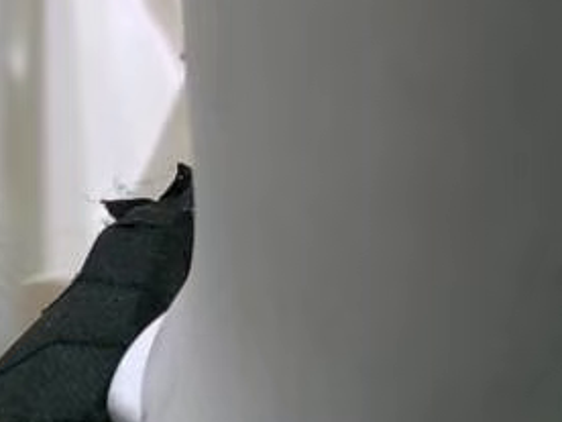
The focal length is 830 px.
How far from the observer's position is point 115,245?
86 mm

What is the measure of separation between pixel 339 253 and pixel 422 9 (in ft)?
0.06

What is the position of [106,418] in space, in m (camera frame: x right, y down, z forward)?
(-0.013, 0.016, 0.067)

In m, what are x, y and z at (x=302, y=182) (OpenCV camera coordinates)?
(0.002, -0.002, 0.060)

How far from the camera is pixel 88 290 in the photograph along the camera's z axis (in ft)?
0.26

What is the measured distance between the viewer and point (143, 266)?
82mm

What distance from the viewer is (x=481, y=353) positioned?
5.9 cm

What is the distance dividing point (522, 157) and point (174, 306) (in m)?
0.03

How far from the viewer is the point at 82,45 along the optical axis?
0.980 ft

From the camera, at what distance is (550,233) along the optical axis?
0.182 ft

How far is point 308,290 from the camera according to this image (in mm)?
62

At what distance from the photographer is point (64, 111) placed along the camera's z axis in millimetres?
274

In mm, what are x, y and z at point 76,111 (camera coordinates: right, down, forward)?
(-65, -32, 273)

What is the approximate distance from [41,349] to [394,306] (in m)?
0.03

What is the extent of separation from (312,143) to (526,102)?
0.049ft

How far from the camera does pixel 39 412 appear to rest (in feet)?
0.22

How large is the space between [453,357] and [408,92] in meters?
0.02
